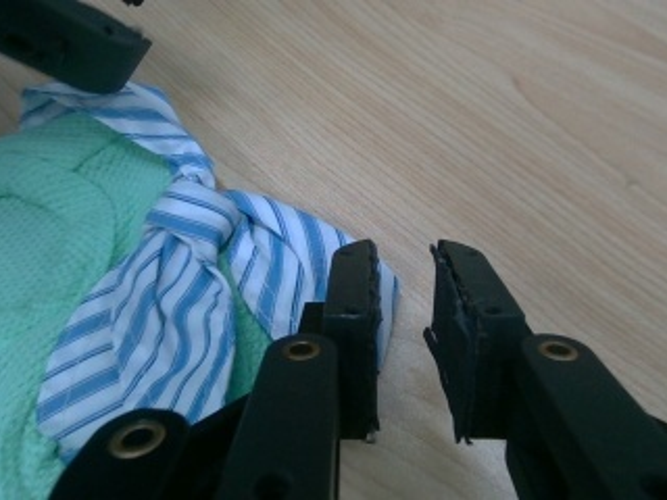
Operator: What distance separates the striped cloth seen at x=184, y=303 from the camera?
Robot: 5 in
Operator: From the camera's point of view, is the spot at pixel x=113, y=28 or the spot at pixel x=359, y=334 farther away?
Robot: the spot at pixel x=113, y=28
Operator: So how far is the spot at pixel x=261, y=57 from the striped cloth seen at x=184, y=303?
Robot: 5 in
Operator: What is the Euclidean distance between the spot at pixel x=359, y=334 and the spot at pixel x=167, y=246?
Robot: 4 in
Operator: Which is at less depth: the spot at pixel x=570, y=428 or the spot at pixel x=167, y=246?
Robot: the spot at pixel x=570, y=428
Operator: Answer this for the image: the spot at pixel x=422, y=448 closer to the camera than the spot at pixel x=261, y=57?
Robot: yes
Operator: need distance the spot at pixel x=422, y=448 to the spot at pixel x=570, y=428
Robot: 3 in
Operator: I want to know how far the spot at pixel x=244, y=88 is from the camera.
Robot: 7 in
